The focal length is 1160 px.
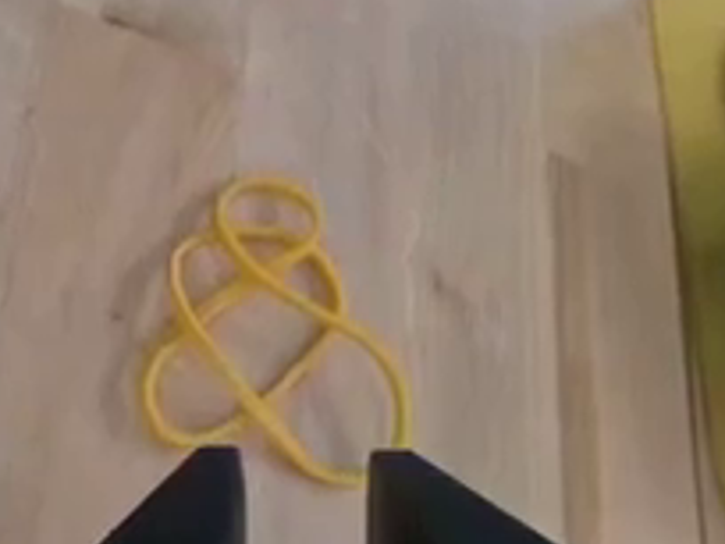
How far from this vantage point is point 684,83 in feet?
1.090

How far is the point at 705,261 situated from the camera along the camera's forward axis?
1.022ft

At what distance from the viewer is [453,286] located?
0.266 m

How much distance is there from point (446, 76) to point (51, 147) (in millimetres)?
110

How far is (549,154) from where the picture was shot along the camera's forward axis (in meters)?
0.302

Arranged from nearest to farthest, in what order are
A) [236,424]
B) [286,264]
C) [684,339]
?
[236,424], [286,264], [684,339]

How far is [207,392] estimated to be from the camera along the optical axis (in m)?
0.218

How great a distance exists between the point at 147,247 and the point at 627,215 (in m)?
0.142

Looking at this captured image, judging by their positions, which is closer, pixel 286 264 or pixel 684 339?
pixel 286 264

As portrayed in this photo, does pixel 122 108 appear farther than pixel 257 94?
No

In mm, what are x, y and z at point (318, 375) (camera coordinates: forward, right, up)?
(235, -10, -21)

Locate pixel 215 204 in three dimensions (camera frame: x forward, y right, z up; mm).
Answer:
(235, -30, 14)

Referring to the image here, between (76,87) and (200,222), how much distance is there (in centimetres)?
3.6

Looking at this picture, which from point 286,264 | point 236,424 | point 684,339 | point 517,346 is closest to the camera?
point 236,424

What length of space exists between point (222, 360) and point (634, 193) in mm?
141

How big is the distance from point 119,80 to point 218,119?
0.023 meters

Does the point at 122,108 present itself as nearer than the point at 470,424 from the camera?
Yes

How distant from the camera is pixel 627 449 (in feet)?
0.919

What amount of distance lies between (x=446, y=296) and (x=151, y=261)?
0.073 m

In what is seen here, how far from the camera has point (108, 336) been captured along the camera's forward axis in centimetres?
21.0

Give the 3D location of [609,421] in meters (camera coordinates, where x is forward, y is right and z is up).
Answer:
(0.280, 0.057, -0.035)

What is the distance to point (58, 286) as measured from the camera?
208 millimetres

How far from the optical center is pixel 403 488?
0.098 meters
